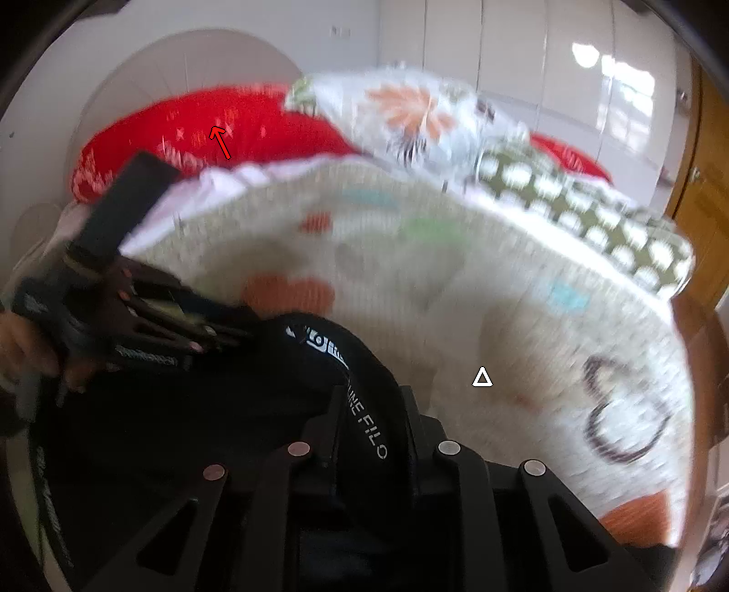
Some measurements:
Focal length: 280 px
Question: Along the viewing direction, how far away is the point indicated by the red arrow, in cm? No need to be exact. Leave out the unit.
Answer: 44

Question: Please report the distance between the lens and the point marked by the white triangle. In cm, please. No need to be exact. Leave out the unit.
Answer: 19

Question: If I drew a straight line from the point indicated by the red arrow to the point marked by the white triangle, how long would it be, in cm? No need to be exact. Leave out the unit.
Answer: 67

